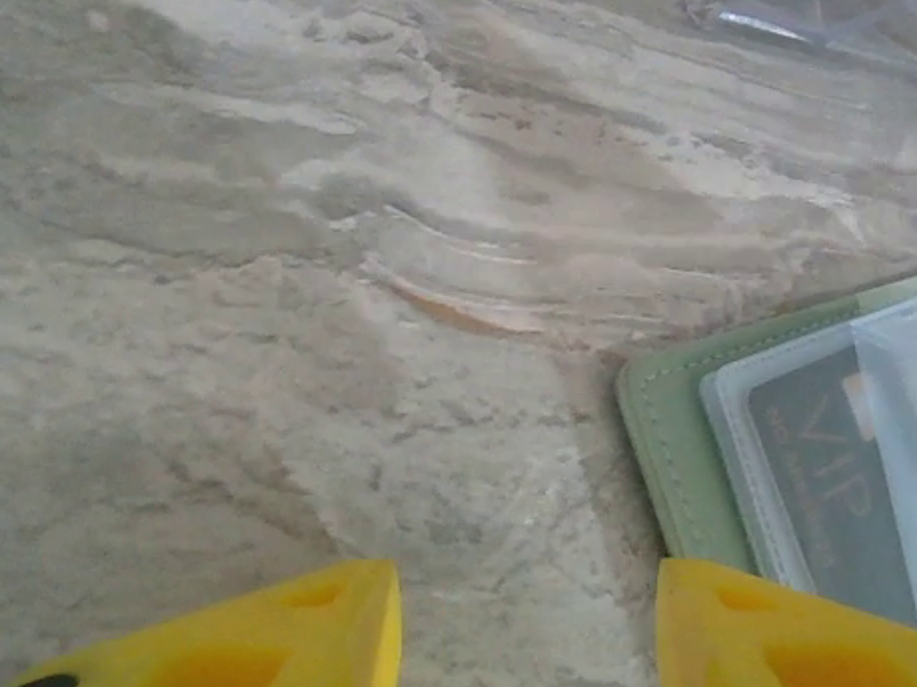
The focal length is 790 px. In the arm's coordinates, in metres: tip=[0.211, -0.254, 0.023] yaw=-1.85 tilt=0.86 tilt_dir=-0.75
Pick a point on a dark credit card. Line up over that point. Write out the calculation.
Dark credit card: pixel (810, 412)
Where the gripper would land: (482, 594)
Error right in the picture ≈ 0.054 m
Error up in the picture ≈ 0.027 m
Picture right, in the arm's axes = (cos(yaw), sin(yaw)) = (cos(-1.85), sin(-1.85)) = (-0.276, -0.961)
Picture up, in the arm's axes = (-sin(yaw), cos(yaw)) = (0.961, -0.276)
Move = error right * picture right + error up * picture up = 0.054 * (-0.276, -0.961) + 0.027 * (0.961, -0.276) = (0.011, -0.059) m
Target = tip + move = (0.211, -0.254) + (0.011, -0.059) = (0.222, -0.313) m
Length of the move = sqrt(0.011^2 + (-0.059)^2) = 0.060 m
Lined up before moving (within 0.02 m)? 0.060 >= 0.02, so no
